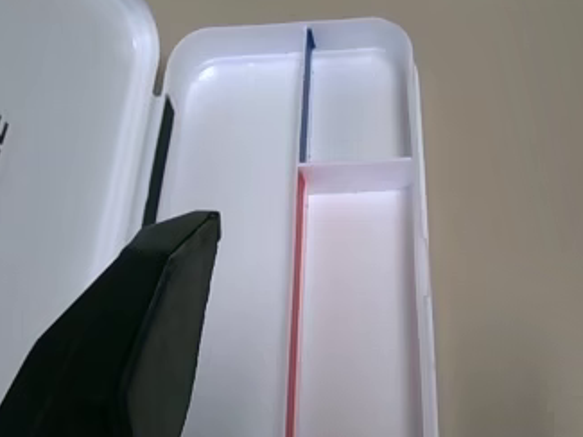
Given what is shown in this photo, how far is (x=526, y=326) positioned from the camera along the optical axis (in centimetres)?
19.4

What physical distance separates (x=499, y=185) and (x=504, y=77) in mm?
45

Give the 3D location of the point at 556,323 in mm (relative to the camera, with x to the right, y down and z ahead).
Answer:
(74, 29, 192)

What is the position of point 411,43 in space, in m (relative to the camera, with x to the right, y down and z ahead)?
(0.044, -0.064, 0.257)

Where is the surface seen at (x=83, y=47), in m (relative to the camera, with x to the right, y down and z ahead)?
(-0.064, -0.053, 0.229)

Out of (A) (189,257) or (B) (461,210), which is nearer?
(A) (189,257)

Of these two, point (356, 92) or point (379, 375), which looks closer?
point (379, 375)

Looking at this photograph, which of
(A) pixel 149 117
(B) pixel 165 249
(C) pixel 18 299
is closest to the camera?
(B) pixel 165 249

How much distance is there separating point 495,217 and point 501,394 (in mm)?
56

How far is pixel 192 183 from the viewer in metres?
0.238

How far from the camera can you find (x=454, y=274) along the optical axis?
207mm

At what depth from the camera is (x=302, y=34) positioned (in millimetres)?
254

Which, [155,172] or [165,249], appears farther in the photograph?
[155,172]

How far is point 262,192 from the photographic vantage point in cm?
23.1

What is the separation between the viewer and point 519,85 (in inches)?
9.36

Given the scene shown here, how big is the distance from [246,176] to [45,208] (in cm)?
6.3

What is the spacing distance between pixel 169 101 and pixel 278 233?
6.4 cm

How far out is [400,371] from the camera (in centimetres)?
19.2

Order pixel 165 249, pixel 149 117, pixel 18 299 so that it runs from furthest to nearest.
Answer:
1. pixel 149 117
2. pixel 18 299
3. pixel 165 249

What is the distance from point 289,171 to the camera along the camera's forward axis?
0.769 feet

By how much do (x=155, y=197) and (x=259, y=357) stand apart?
0.213 feet

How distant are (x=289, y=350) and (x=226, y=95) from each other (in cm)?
9.9

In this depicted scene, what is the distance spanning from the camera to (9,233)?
19.0 cm
